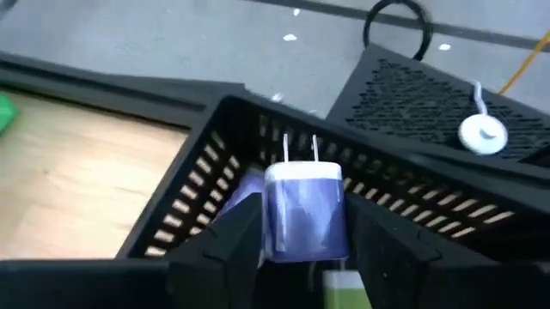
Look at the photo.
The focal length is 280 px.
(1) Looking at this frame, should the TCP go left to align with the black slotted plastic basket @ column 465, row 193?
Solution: no
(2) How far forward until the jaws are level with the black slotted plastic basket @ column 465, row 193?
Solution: 5 mm
